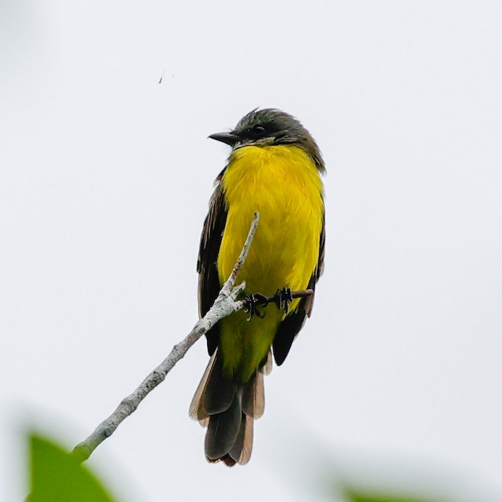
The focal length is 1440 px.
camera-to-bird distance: 0.593 metres
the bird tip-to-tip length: 0.154 metres
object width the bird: 0.052 metres
